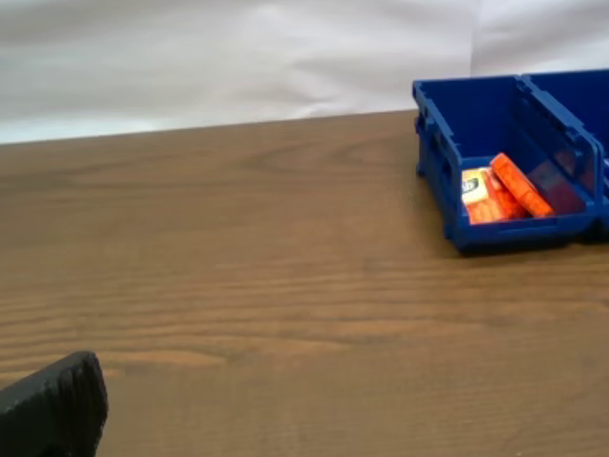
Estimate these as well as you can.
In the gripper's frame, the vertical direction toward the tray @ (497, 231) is down.
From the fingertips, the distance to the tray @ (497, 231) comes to 29.4 cm.
